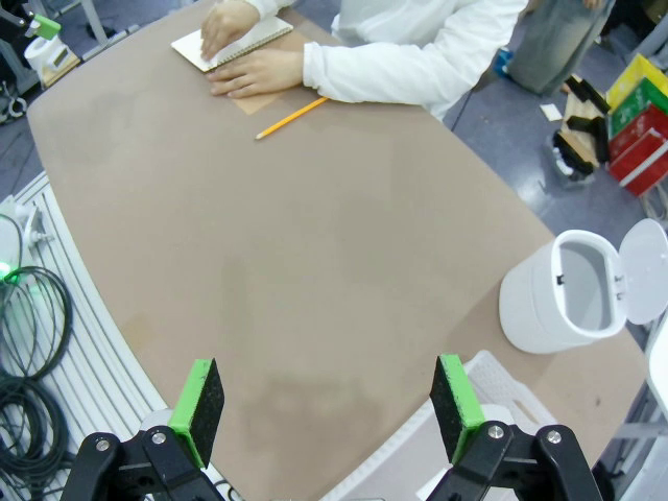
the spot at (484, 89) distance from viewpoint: 1.88 metres.
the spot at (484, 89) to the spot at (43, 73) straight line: 2.37 metres.
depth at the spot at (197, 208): 0.52 metres.
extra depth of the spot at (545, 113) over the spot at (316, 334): 1.39 metres.
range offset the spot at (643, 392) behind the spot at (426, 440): 0.95 metres.
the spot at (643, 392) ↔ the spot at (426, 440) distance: 1.80 metres.
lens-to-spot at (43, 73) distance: 1.31 metres.
